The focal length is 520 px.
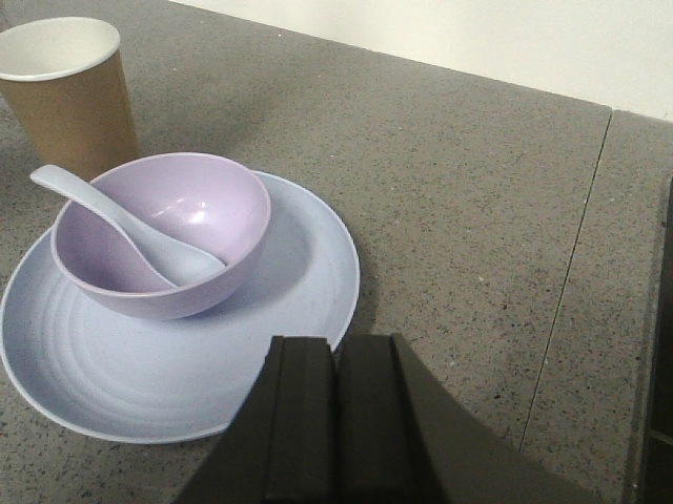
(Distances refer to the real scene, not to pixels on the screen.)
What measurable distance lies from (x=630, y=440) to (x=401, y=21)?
1.602 ft

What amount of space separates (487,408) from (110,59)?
32.8cm

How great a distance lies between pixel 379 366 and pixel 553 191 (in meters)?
0.40

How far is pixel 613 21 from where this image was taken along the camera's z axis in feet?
1.68

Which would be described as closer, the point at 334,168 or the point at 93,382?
the point at 93,382

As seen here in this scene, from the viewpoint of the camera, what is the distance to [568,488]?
66 mm

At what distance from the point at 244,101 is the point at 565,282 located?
0.36 m

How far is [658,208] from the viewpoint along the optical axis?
44.7 centimetres

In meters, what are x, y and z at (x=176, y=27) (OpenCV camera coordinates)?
(-0.211, -0.272, 0.684)

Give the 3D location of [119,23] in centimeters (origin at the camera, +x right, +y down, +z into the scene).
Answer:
(-28.6, -27.9, 68.8)

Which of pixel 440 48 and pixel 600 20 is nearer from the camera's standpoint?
pixel 600 20

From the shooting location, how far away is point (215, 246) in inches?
15.51

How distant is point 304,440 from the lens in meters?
0.08

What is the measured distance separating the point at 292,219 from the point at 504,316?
169mm

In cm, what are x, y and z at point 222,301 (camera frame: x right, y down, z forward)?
(-7.9, 4.5, 35.8)

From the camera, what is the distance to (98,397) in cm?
30.0

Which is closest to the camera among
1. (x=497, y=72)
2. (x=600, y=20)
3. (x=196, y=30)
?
(x=600, y=20)

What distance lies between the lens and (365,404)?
93 millimetres

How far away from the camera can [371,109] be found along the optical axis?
54.8 cm

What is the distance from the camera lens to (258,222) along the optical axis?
1.161ft

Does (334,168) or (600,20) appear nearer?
(334,168)

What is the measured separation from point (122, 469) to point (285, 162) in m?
0.28

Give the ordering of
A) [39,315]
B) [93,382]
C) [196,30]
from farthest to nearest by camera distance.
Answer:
1. [196,30]
2. [39,315]
3. [93,382]
